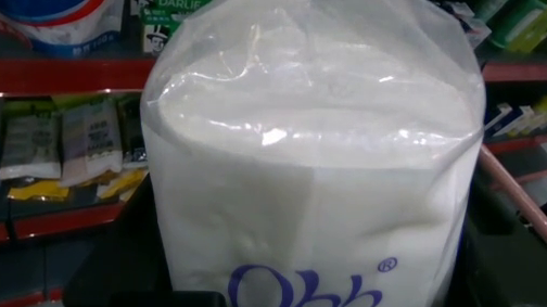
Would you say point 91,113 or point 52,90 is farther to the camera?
point 91,113

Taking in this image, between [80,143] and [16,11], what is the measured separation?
401 millimetres

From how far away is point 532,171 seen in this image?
1.622 m

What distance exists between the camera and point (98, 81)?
0.388m

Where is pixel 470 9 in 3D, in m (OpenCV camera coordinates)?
(0.376, -0.277, 0.675)

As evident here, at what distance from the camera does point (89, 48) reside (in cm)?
37.4

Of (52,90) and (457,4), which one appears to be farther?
(457,4)

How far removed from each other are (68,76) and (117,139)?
32.6 cm

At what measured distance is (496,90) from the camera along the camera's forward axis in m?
1.078

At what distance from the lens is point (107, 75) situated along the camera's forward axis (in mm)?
388

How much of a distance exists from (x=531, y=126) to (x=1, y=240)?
145.0 centimetres

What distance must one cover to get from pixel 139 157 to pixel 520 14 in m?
0.771

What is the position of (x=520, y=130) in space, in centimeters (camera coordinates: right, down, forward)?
(80.9, -7.5, 117.5)

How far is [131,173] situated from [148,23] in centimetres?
37.5

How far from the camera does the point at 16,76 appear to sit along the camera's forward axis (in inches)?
14.01

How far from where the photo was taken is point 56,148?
26.98 inches

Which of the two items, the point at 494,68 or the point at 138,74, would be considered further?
the point at 494,68

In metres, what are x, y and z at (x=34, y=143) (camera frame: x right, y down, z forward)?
(-0.450, -0.018, 0.667)

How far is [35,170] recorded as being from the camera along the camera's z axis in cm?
65.0

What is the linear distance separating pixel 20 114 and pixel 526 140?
148.9 centimetres

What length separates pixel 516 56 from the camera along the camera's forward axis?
719 millimetres
